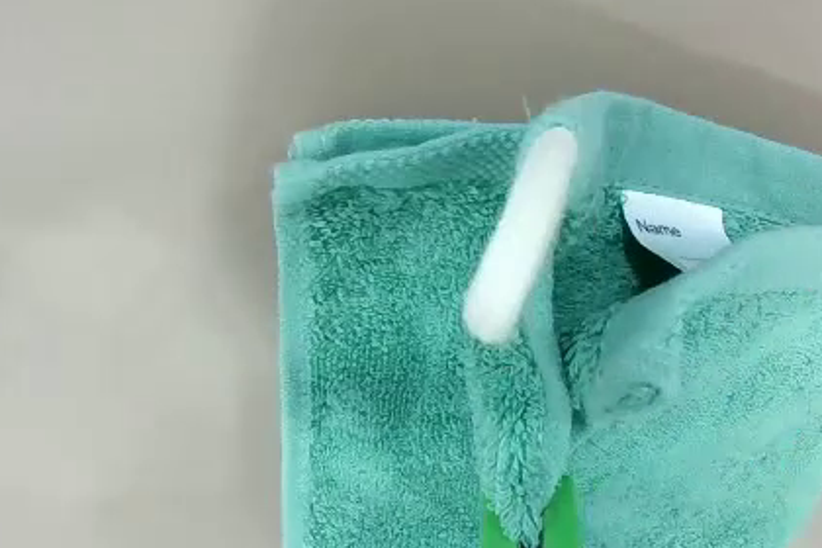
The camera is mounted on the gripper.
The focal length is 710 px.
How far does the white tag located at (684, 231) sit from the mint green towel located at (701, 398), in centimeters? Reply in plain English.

The mint green towel located at (701, 398) and the white tag located at (684, 231) sit about 4.2 cm from each other.

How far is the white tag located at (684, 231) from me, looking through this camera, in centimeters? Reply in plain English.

Looking through the camera, the white tag located at (684, 231) is about 16.2 cm away.

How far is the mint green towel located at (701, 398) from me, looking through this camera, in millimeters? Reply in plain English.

Along the camera's viewing axis, the mint green towel located at (701, 398) is 174 mm out.

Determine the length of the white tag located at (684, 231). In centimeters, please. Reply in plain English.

The longest side of the white tag located at (684, 231) is approximately 2.5 cm.

